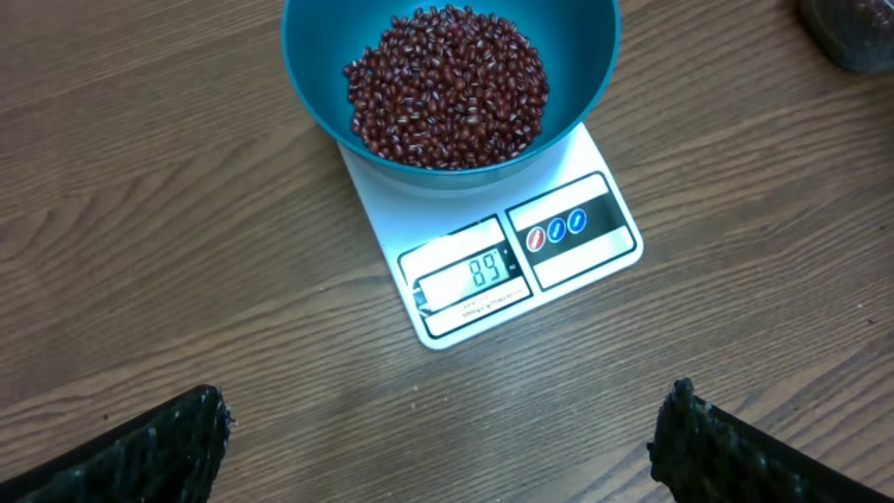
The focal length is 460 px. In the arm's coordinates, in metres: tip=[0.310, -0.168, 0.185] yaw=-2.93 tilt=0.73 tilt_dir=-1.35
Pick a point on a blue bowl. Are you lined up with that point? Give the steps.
Blue bowl: pixel (450, 70)
Spot straight below the gripper: (450, 390)
Offset right in the picture ≈ 0.000 m
Offset up in the picture ≈ 0.187 m
Picture right, in the arm's axes = (cos(yaw), sin(yaw)) = (cos(-2.93), sin(-2.93)) = (-0.978, -0.210)
Picture up, in the arm's axes = (-sin(yaw), cos(yaw)) = (0.210, -0.978)
Move = offset right * picture right + offset up * picture up = 0.000 * (-0.978, -0.210) + 0.187 * (0.210, -0.978) = (0.039, -0.183) m
Goal = tip + move = (0.310, -0.168) + (0.039, -0.183) = (0.349, -0.351) m
Length of the move = sqrt(0.039^2 + (-0.183)^2) = 0.187 m
Lined up (within 0.02 m)? 0.187 >= 0.02, so no
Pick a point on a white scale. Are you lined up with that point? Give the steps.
White scale: pixel (503, 243)
Spot straight below the gripper: (450, 390)
Offset right in the picture ≈ 0.033 m
Offset up in the picture ≈ 0.088 m
Picture right, in the arm's axes = (cos(yaw), sin(yaw)) = (cos(-2.93), sin(-2.93)) = (-0.978, -0.210)
Picture up, in the arm's axes = (-sin(yaw), cos(yaw)) = (0.210, -0.978)
Move = offset right * picture right + offset up * picture up = 0.033 * (-0.978, -0.210) + 0.088 * (0.210, -0.978) = (-0.014, -0.093) m
Goal = tip + move = (0.310, -0.168) + (-0.014, -0.093) = (0.296, -0.261) m
Length of the move = sqrt((-0.014)^2 + (-0.093)^2) = 0.094 m
Lined up (within 0.02 m)? 0.094 >= 0.02, so no
